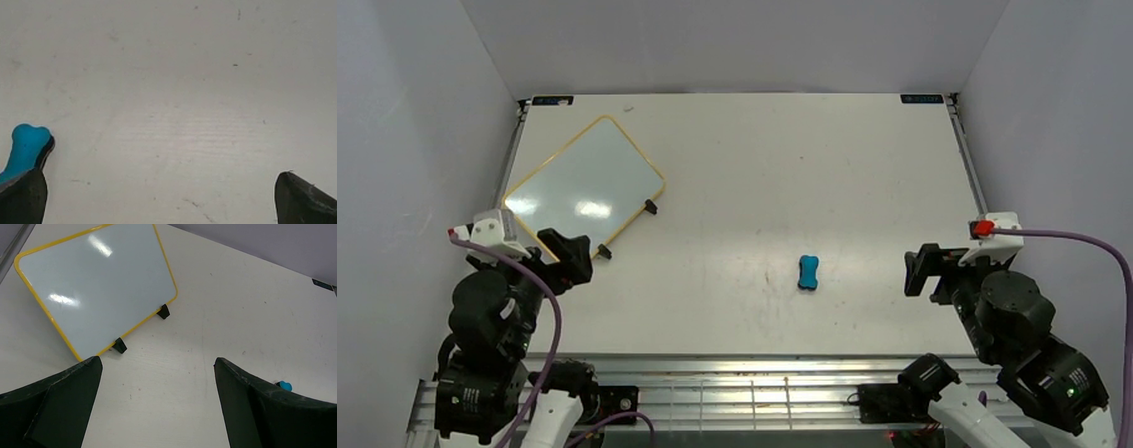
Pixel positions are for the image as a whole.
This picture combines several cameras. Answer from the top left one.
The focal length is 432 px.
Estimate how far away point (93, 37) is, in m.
0.493
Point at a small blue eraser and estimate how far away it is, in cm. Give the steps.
Location: (24, 152)
Opposite edges: (9, 152), (42, 164)
Apparent size = √((42 − 9)² + (164 − 152)²) = 35 px
Real size ≈ 3.3 cm
Distance = focal length × real size ÷ apparent size = 432 × 3.3 ÷ 35 = 40.7 cm
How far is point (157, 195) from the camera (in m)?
0.418
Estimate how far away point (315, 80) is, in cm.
46.6
